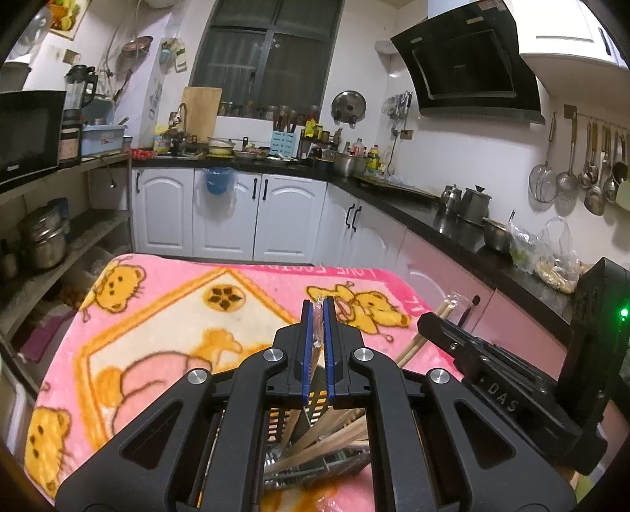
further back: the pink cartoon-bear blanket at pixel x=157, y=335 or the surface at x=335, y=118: The surface at x=335, y=118.
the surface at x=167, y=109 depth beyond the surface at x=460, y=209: 0.46 m.
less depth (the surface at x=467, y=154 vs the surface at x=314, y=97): The surface at x=467, y=154.
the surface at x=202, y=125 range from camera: 1.53 m.
